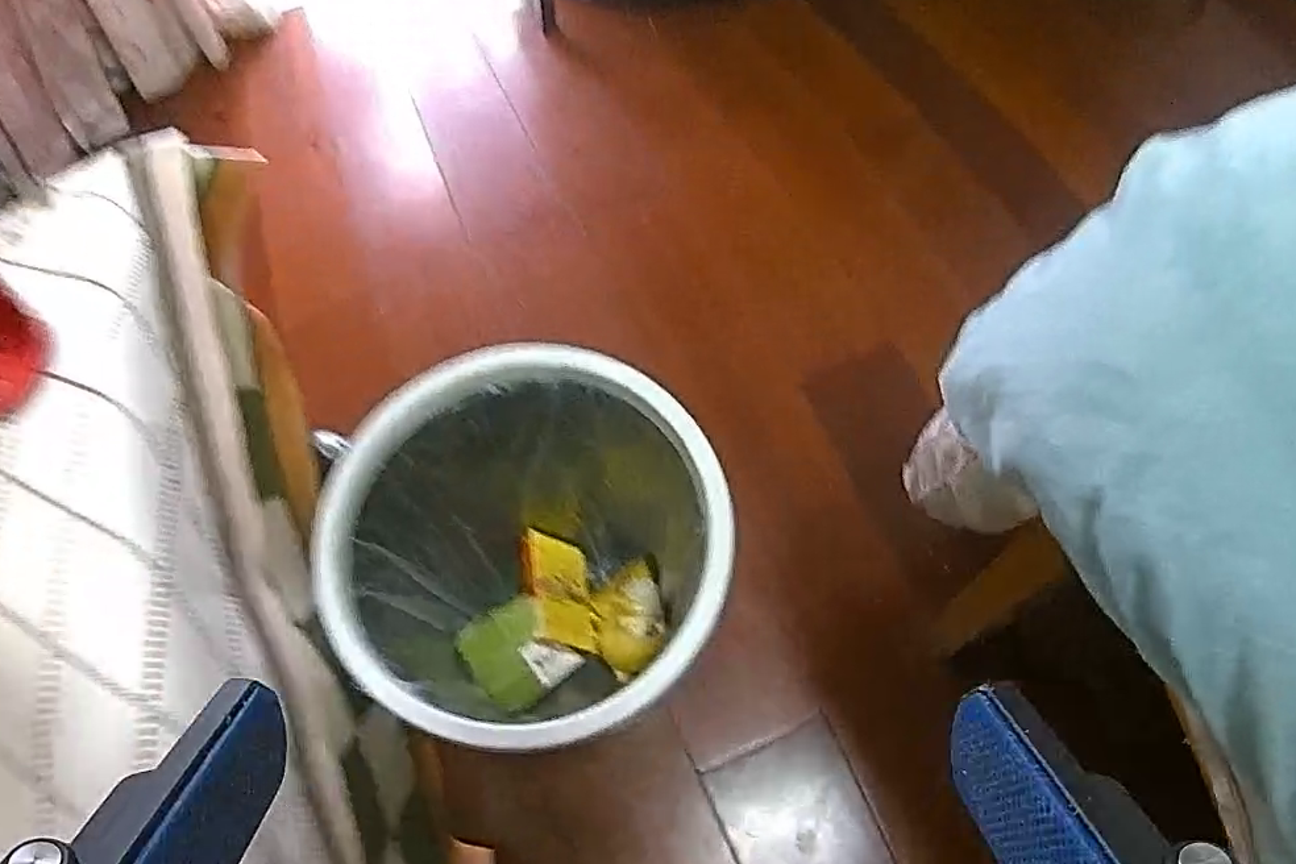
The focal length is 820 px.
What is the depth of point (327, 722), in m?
0.396
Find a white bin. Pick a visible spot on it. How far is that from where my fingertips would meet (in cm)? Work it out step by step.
Where the fingertips would meet: at (620, 685), depth ≈ 12.9 cm
White bin: at (360, 484), depth ≈ 47.3 cm
Forward = object depth - fingertip depth = 47.3 - 12.9 = 34.4 cm
Right of the fingertips ≈ -15.3 cm
Down from the fingertips ≈ -2.3 cm
Straight-line distance = √(forward² + right² + down²) = √(34.4² + (-15.3)² + (-2.3)²) = 37.7 cm
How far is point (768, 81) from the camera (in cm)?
94.6
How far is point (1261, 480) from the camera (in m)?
0.197
